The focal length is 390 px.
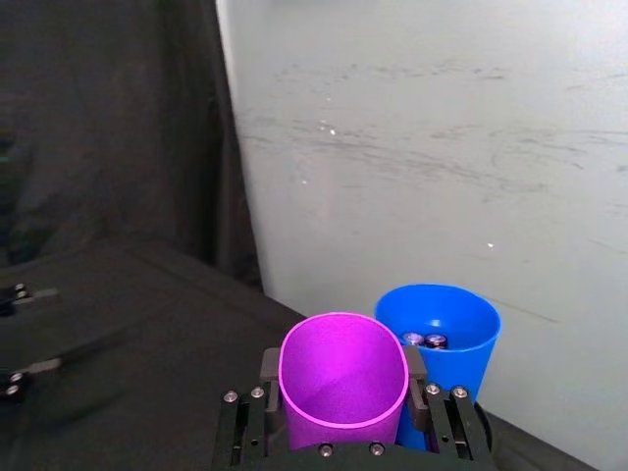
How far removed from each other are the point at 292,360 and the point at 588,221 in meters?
0.476

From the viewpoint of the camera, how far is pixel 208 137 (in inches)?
34.19

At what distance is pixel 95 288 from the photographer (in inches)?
23.16

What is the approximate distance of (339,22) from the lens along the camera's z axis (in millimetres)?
645

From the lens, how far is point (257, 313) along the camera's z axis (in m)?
0.513

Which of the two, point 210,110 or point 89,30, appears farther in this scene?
point 210,110

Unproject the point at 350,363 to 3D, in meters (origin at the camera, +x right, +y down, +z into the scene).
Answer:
(0.017, 0.057, 0.173)

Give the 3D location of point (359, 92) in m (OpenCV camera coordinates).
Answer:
(0.080, -0.246, 0.662)

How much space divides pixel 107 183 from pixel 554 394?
2.807ft

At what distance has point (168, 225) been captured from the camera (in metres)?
0.845

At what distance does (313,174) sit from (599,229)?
50.1 centimetres

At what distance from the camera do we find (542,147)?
0.489 m

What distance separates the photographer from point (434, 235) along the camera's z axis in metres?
0.646

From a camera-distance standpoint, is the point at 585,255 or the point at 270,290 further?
the point at 270,290

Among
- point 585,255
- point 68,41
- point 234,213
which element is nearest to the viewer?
point 585,255

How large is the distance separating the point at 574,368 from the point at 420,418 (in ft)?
1.795

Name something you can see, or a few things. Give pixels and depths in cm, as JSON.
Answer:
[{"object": "blue cup", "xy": [452, 340], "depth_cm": 22.8}, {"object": "purple cup", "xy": [342, 378], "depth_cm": 17.6}]

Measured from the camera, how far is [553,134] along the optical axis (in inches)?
18.71
